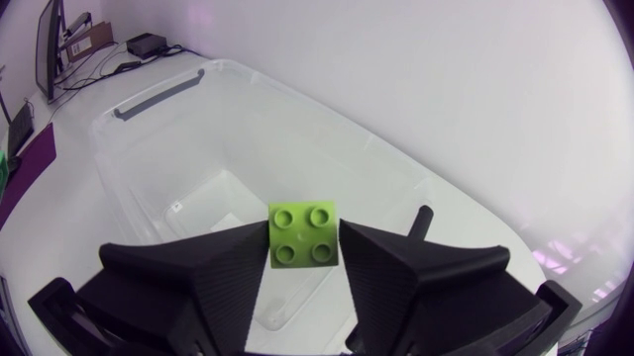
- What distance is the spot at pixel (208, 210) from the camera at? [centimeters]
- 30.2 cm
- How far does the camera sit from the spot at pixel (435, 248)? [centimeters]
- 6.7 cm
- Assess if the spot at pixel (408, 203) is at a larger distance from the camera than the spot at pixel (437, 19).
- no
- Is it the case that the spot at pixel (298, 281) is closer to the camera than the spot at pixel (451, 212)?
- yes
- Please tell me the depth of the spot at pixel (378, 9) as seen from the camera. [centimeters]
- 32.6 cm
